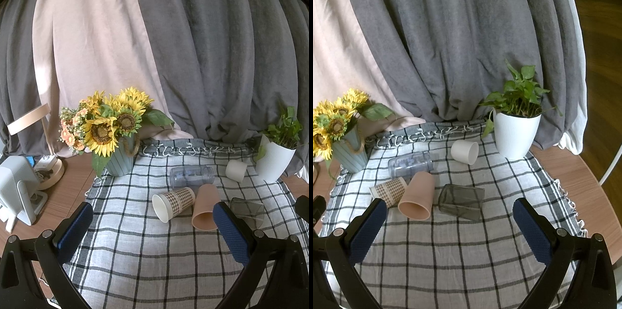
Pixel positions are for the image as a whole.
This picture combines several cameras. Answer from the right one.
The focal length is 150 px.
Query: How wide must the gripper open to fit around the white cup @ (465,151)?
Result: About 84 mm.
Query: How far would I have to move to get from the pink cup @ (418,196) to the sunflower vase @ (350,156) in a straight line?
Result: About 299 mm.
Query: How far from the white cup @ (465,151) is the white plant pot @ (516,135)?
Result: About 146 mm.
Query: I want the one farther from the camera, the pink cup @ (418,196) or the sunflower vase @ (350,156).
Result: The sunflower vase.
